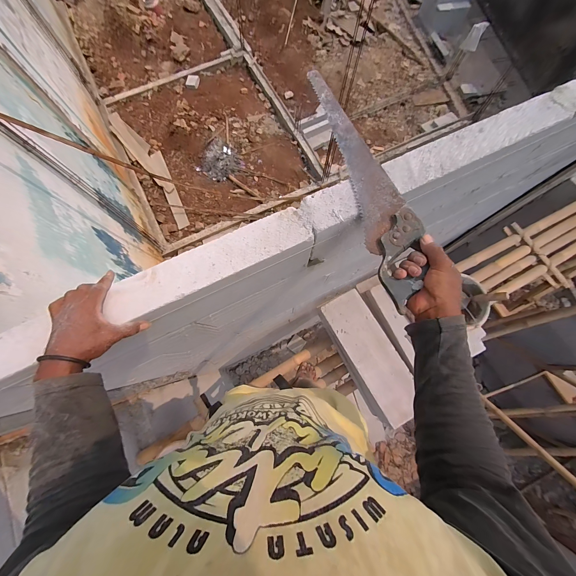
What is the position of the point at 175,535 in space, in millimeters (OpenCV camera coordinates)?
(-70, 154, 155)

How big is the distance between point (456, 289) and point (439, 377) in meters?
0.125

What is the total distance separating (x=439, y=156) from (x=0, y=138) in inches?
101.84

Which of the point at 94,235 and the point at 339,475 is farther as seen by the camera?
the point at 94,235

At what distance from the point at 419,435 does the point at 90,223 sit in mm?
2744

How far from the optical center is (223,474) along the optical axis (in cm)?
20.0

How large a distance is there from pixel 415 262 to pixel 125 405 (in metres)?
1.576

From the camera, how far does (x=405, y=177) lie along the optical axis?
1.540 ft

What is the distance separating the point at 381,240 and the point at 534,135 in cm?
43.9

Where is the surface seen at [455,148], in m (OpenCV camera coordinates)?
(0.327, -0.273, 0.486)

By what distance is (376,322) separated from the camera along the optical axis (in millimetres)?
1189

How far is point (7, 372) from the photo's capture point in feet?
1.299

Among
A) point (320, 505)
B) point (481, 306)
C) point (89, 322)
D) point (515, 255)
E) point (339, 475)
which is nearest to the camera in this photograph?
point (320, 505)

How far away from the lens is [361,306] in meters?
1.228

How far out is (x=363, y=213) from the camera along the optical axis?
44.0 centimetres

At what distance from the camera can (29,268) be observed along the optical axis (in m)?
1.306

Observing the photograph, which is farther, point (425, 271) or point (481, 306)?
point (481, 306)

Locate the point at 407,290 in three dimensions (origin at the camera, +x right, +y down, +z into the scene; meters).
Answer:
(0.183, 0.003, 0.384)

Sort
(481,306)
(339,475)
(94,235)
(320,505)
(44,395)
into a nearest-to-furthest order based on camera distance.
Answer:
1. (320,505)
2. (339,475)
3. (44,395)
4. (481,306)
5. (94,235)

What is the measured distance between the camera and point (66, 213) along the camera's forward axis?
1899 millimetres

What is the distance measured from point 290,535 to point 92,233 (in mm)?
2635

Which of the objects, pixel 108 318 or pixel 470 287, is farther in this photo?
pixel 470 287

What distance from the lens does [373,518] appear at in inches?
6.45
